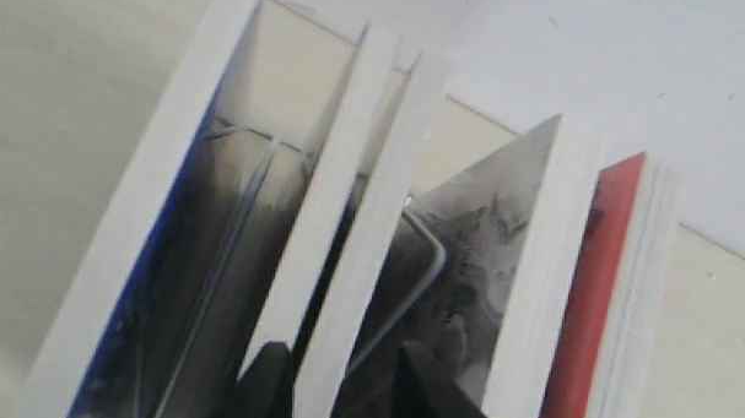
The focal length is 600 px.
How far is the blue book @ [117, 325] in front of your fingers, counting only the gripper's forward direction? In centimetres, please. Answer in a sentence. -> For the fingertips to be even with the blue book @ [117, 325], the arm must advance 3.6 centimetres.
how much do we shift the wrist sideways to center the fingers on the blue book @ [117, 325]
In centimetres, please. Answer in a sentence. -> Seen from the wrist camera, the blue book @ [117, 325] is offset from the fingertips by 5.9 centimetres to the left.
